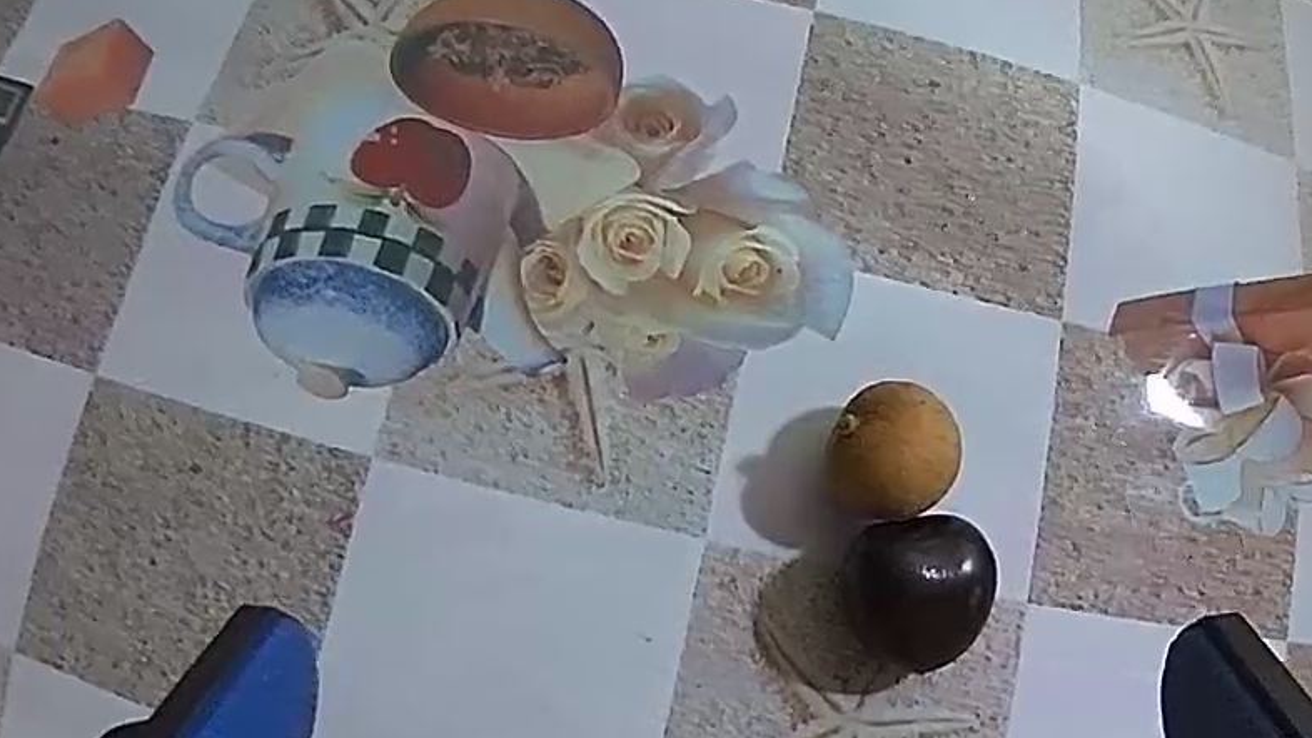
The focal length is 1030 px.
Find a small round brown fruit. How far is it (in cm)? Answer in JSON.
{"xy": [893, 453], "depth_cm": 18.2}
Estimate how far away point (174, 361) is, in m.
0.19
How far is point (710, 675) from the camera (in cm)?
18.6
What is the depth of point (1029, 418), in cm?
21.1
